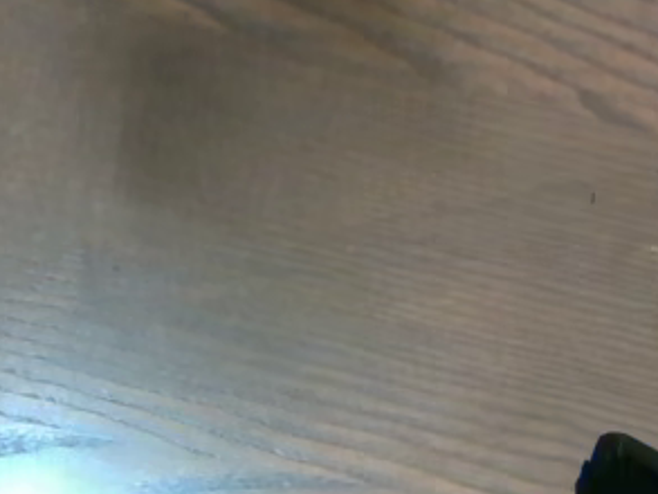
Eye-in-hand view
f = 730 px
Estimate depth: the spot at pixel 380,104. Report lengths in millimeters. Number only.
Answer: 330
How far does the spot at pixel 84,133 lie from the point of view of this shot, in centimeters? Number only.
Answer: 29.7
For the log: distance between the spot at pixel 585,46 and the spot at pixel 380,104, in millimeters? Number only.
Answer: 103
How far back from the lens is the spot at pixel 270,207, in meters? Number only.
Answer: 0.316
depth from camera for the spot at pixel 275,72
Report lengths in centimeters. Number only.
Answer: 31.8
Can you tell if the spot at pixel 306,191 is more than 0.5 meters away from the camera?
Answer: no
